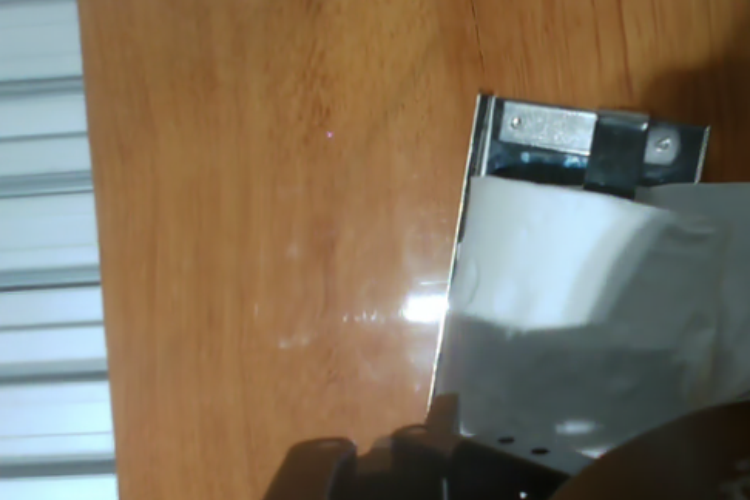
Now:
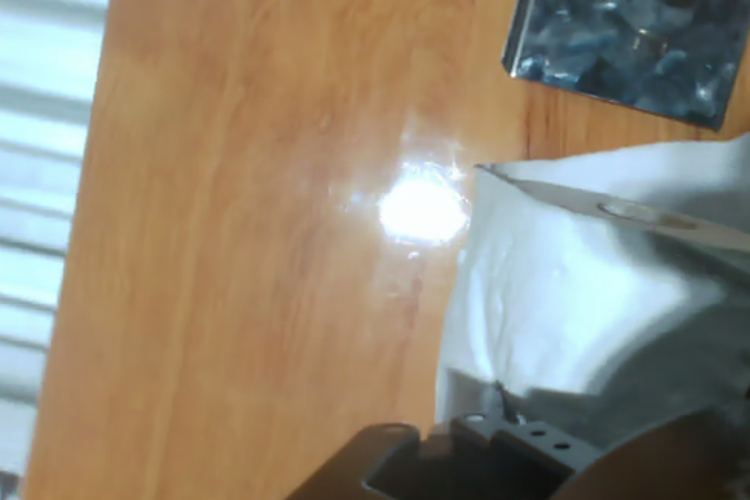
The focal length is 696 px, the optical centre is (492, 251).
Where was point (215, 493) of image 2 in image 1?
out of view
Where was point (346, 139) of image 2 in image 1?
out of view
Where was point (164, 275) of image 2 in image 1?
out of view
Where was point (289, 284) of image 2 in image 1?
out of view
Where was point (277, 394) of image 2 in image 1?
out of view
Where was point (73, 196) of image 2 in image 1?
out of view
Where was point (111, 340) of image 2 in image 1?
out of view
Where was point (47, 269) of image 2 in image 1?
out of view
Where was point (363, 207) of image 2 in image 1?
out of view
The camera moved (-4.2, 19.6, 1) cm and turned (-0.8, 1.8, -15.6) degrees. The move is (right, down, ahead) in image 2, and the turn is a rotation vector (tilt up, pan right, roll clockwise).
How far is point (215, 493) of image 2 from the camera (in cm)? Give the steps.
In image 1: out of view, so can't triangulate
Depth by eye ≈ 32.5 cm
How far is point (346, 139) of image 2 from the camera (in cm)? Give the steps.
In image 1: out of view, so can't triangulate
Depth by eye ≈ 31.8 cm
